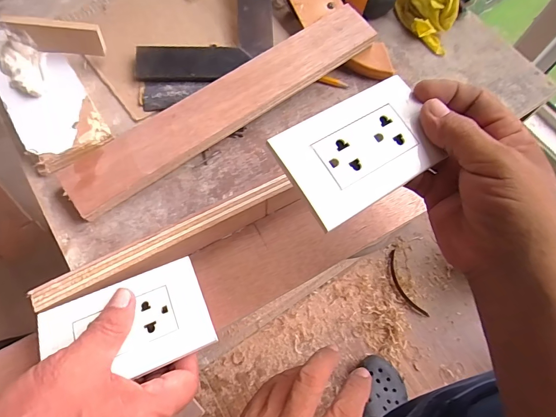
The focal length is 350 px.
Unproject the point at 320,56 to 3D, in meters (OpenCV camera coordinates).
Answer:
(0.048, -0.173, 0.401)

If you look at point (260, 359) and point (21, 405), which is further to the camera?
point (260, 359)

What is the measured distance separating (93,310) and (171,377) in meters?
0.082

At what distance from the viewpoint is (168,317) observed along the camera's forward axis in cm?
25.9

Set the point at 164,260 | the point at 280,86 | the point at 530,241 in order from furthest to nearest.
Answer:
the point at 280,86, the point at 164,260, the point at 530,241

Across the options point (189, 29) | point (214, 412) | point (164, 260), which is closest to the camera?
point (164, 260)

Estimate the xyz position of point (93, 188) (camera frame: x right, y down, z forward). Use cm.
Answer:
(-18.0, -2.0, 34.3)

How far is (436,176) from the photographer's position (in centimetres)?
28.8

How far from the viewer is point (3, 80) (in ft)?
1.257

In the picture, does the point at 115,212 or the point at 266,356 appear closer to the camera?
the point at 115,212

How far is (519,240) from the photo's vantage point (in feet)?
0.679

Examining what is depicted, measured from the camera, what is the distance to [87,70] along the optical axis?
423 mm

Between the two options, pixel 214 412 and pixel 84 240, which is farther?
pixel 214 412

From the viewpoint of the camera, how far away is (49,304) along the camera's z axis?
265 millimetres

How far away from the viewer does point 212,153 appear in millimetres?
392

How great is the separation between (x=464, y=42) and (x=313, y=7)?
0.212m

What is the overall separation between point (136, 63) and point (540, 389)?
19.18 inches

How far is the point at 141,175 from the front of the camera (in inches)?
13.68

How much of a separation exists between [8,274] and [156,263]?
2.474ft

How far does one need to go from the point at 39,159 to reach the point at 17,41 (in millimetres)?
150

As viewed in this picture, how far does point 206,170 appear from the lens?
0.382 m

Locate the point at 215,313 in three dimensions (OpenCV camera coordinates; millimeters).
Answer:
(-54, 90, 302)

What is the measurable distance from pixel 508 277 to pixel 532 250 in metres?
0.023
